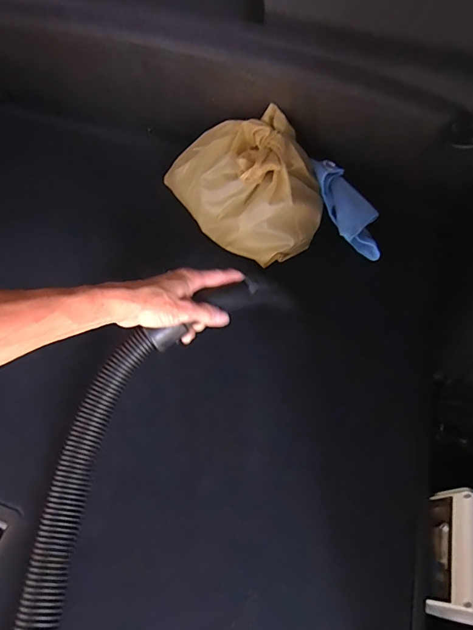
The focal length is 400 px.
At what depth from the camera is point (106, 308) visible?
1.360 ft

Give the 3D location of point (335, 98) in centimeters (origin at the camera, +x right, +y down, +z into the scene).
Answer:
(15.2, -33.1, 61.4)

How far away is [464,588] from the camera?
0.394 m

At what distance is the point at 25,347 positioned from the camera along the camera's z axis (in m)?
0.382

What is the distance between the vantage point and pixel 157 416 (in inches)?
20.36

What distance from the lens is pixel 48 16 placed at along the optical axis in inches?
24.30

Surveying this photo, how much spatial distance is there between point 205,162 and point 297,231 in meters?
0.184

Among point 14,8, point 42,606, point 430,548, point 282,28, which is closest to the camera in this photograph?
point 42,606

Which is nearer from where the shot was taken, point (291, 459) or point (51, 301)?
point (51, 301)

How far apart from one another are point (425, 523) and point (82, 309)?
0.458m

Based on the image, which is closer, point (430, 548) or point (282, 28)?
point (430, 548)

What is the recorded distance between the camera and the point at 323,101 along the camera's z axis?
0.623 m

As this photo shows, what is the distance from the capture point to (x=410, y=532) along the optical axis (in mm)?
466

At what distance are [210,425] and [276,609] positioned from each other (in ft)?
0.684

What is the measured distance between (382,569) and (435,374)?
27.6cm

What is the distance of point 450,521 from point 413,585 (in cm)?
8.0

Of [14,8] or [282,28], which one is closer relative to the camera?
[282,28]

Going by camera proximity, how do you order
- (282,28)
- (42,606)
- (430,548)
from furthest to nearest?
(282,28)
(430,548)
(42,606)

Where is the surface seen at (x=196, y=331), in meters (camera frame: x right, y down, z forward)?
(-0.050, 0.020, 0.501)

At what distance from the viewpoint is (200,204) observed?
2.133 feet

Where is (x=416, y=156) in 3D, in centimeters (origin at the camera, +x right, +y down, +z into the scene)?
(28.2, -24.8, 63.0)

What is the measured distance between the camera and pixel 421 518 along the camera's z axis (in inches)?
18.79

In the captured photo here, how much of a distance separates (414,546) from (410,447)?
12.3cm
